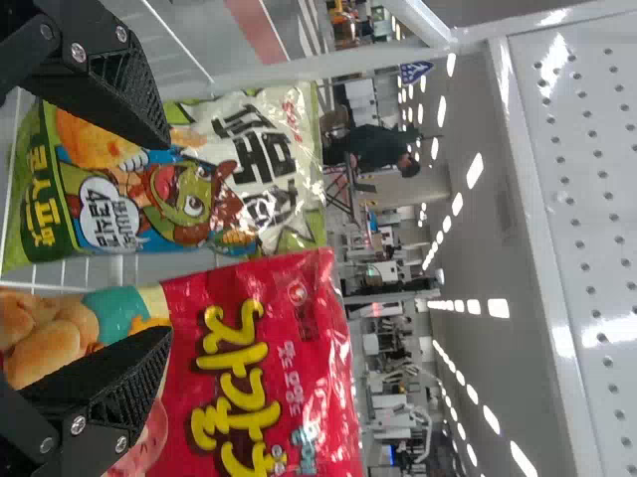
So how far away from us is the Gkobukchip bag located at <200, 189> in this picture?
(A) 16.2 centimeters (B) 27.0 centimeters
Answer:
(B) 27.0 centimeters
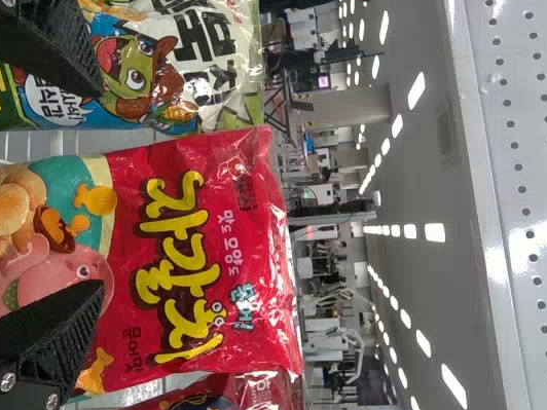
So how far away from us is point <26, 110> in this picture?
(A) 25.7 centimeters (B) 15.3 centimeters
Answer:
(A) 25.7 centimeters
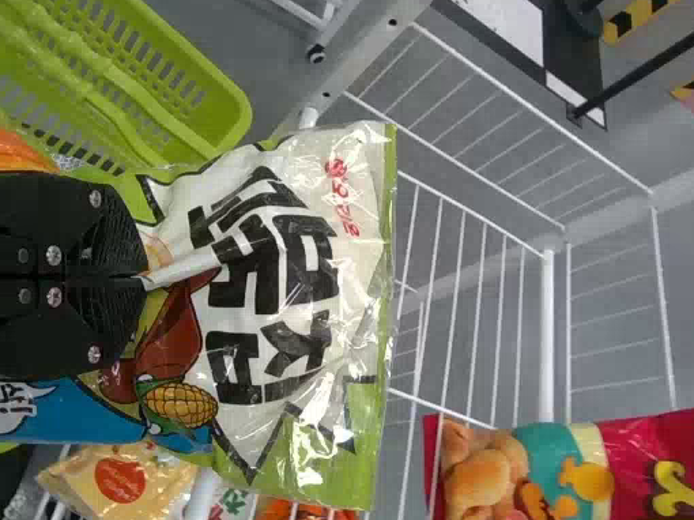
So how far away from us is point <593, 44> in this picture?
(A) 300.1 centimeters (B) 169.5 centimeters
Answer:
(A) 300.1 centimeters
